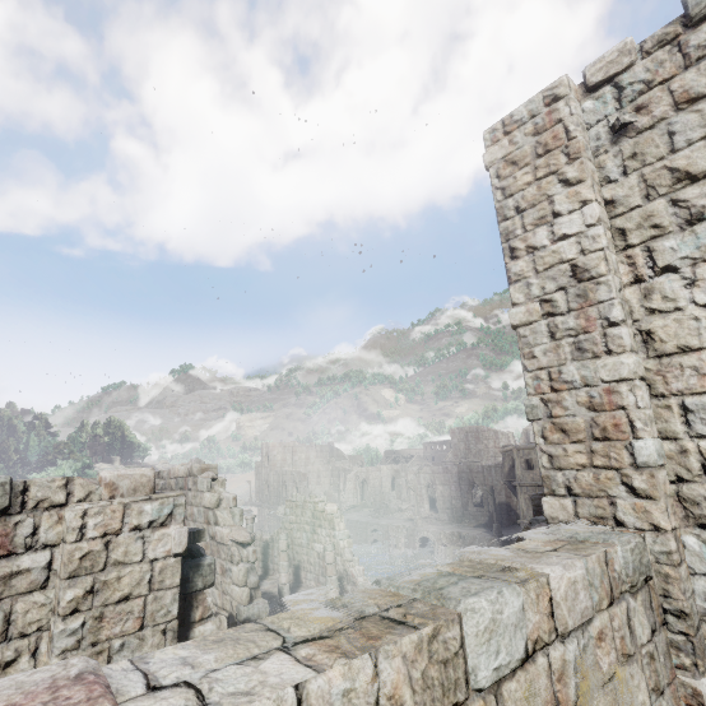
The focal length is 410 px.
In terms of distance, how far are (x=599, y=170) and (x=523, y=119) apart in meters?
1.40

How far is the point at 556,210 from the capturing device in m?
5.80

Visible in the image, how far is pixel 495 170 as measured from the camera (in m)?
6.58

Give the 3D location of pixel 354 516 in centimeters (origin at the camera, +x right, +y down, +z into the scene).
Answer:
(7, 2345, 5782)

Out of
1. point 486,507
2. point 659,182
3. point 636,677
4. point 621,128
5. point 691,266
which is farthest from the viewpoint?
point 486,507

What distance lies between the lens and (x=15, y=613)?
157 inches

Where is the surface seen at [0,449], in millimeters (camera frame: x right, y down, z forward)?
(-60696, 16603, 66398)

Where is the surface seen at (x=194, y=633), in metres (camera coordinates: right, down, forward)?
(-2.09, 3.68, 5.14)

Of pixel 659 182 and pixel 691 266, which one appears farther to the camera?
pixel 659 182

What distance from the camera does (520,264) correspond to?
610cm

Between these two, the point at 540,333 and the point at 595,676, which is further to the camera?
the point at 540,333

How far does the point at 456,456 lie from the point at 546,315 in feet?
237

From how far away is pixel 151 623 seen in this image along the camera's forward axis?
4.58 m

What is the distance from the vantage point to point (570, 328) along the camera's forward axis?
18.0ft

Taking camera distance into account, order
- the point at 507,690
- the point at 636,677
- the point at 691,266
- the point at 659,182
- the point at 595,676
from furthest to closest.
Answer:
the point at 659,182
the point at 691,266
the point at 636,677
the point at 595,676
the point at 507,690

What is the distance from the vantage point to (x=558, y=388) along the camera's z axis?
217 inches

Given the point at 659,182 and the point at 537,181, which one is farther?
the point at 537,181

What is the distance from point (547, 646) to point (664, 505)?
8.73 feet

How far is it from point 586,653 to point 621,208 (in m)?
5.06

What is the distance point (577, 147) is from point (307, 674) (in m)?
6.54

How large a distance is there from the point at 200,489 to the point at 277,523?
61.8 meters

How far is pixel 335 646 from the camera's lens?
1979mm

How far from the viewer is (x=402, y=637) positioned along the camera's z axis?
2068mm
